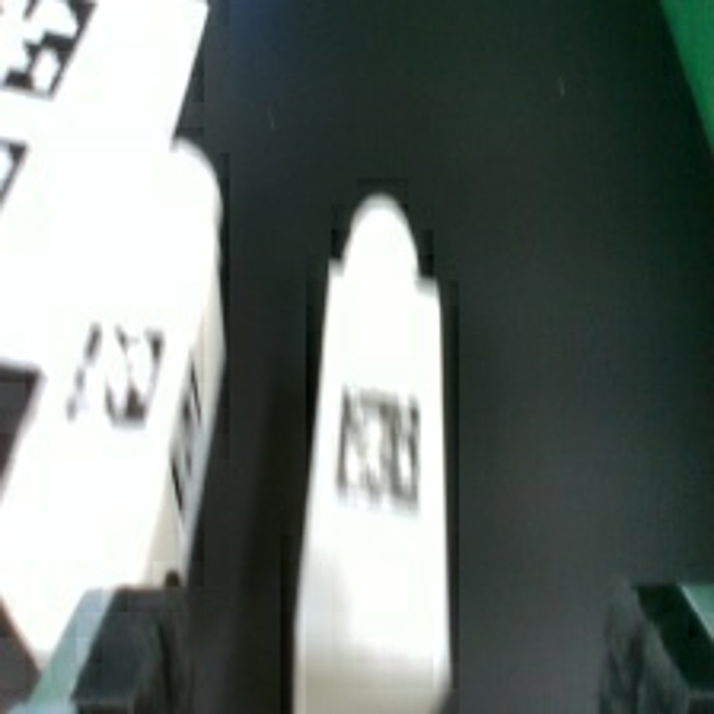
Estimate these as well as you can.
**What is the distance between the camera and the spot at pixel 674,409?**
around 16.9 cm

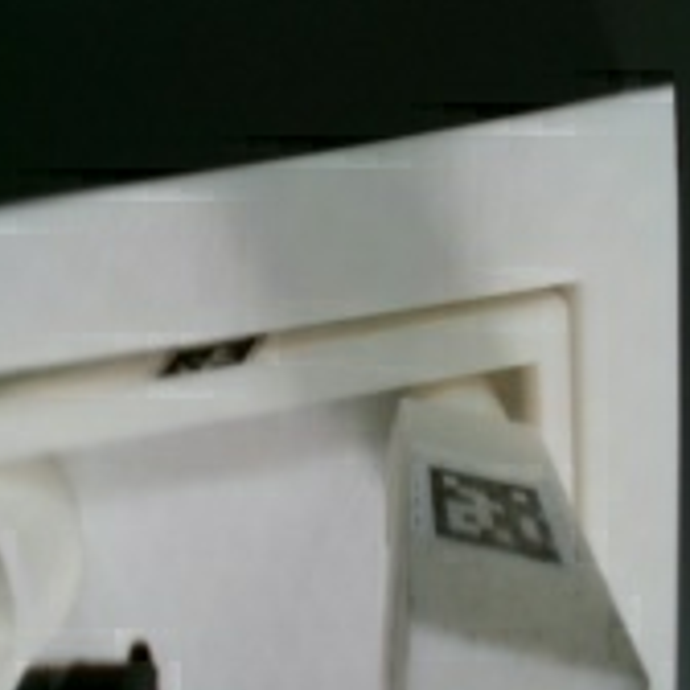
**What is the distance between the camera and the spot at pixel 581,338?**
around 13.4 cm

